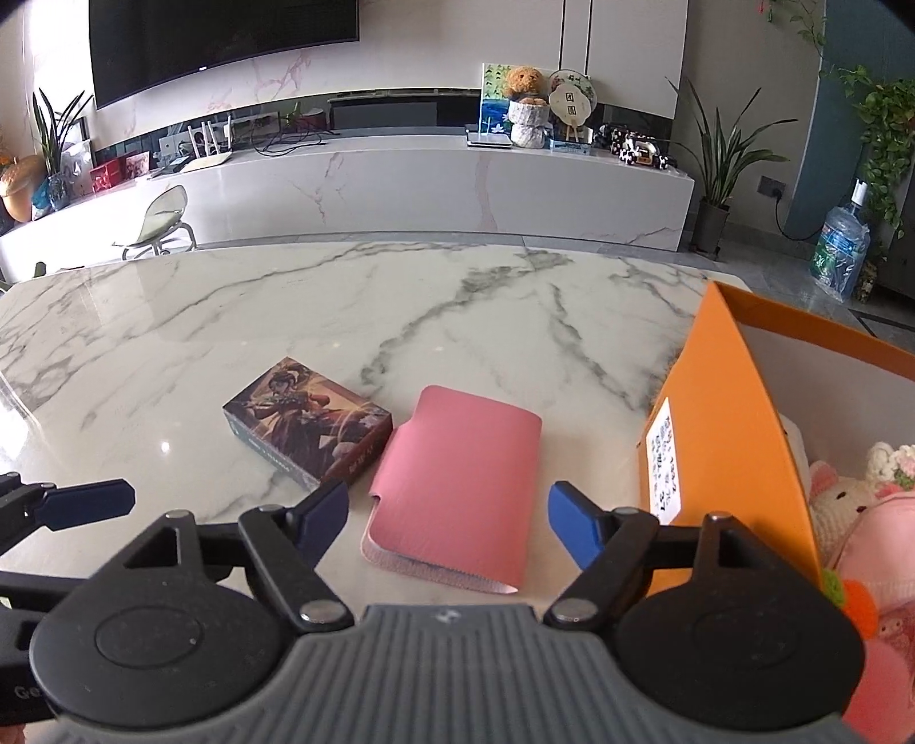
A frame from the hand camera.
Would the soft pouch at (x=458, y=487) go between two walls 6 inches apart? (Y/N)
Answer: Y
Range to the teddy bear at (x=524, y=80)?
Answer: 45.3 inches
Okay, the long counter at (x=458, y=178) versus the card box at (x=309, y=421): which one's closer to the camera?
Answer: the card box
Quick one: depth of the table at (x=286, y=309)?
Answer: 13.4 inches
